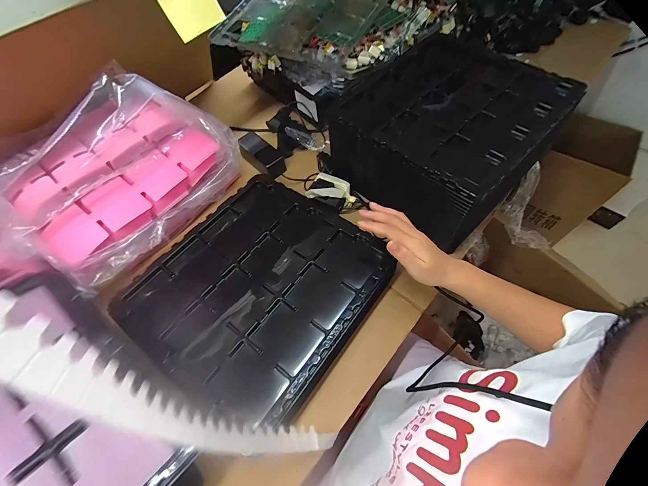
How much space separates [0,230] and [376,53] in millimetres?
756

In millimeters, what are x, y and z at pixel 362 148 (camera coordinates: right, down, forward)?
(73, -181, 574)

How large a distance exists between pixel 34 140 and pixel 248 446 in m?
0.669

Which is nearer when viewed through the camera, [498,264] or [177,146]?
[177,146]

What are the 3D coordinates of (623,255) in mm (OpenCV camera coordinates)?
(1416, 60, 1417)

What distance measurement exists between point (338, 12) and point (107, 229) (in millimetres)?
674

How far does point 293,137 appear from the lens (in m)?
0.729

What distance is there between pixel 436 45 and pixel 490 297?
1.807 feet

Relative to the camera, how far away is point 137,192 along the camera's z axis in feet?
1.737

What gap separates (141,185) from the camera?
0.534m

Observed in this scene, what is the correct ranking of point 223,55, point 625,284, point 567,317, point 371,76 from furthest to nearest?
point 625,284 > point 223,55 > point 371,76 > point 567,317

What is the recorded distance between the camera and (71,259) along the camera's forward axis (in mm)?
473

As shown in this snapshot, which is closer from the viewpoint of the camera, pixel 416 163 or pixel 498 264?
pixel 416 163

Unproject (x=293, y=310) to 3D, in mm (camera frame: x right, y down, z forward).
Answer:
(-49, 107, 478)

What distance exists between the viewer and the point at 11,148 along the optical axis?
1.796 feet

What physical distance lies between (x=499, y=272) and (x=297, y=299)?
84.7 centimetres

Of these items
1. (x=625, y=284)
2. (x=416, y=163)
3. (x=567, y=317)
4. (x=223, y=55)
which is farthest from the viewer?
(x=625, y=284)

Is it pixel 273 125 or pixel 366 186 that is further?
pixel 273 125

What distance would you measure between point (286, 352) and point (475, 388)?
0.847ft

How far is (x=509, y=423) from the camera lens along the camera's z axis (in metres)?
0.254

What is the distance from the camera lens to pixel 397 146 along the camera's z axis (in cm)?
51.7

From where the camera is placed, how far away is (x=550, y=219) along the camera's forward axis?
3.977ft

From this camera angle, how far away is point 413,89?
608mm
